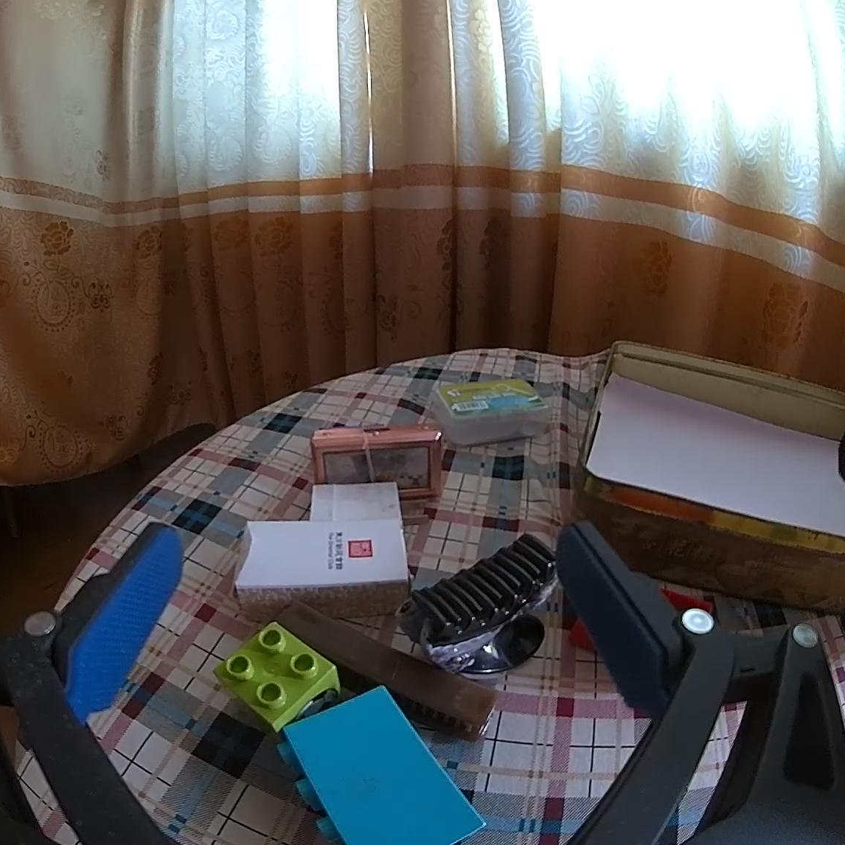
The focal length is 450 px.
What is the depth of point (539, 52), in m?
0.430
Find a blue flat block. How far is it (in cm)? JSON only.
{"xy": [380, 771], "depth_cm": 10.2}
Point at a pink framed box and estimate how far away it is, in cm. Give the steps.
Position in the image: (377, 456)
Opposite edges: (309, 456), (442, 465)
Size in pixels = √((442 - 309)² + (465 - 456)²) = 133 px
Actual size ≈ 7.5 cm
Depth = focal length · actual size / size in pixels = 450 · 7.5 / 133 = 25.4 cm
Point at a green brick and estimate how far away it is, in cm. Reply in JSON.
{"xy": [278, 674], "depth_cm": 12.9}
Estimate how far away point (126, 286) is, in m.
1.005
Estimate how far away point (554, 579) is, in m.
0.162
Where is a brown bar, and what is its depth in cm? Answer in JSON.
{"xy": [396, 666], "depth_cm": 14.2}
